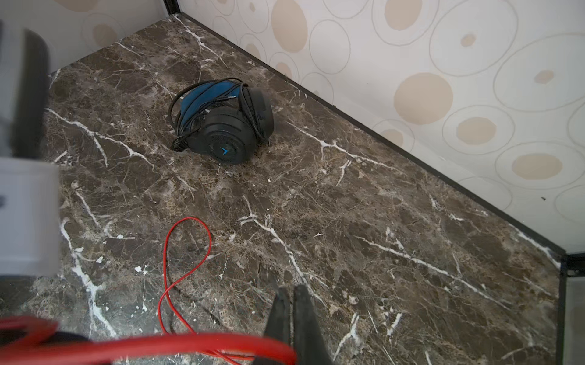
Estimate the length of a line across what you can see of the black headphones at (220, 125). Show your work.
Actual size ~ 17.4 cm
Edge pixels: (216, 79), (225, 163)
Size in pixels = sqrt((225 - 216)**2 + (163 - 79)**2) = 84 px
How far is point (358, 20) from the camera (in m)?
0.39
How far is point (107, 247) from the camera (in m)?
0.33
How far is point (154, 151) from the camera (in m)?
0.42
